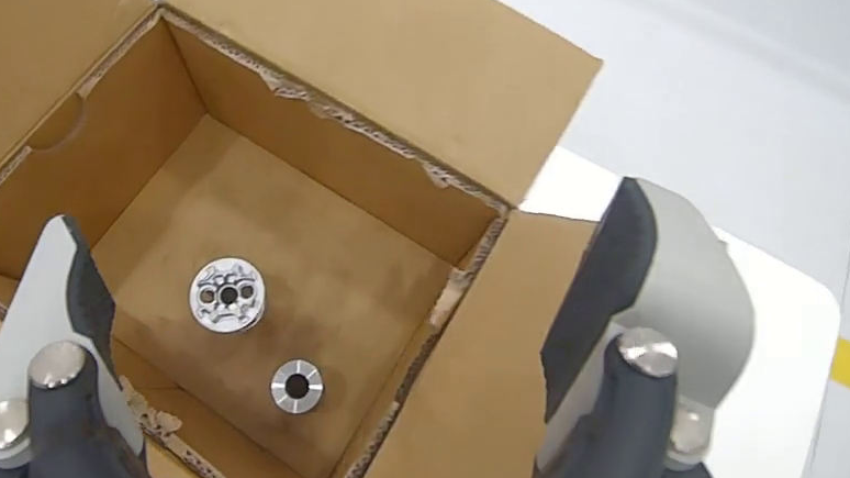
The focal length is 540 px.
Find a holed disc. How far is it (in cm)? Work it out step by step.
Pixel: (223, 298)
Endpoints: (189, 295), (265, 295)
Apparent size = 265 - 189 = 76 px
Actual size ≈ 5.8 cm
Distance = focal length · actual size / apparent size = 540 · 5.8 / 76 = 41.2 cm
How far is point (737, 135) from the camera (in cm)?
127.3
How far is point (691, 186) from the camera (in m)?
1.22
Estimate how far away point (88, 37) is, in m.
0.37
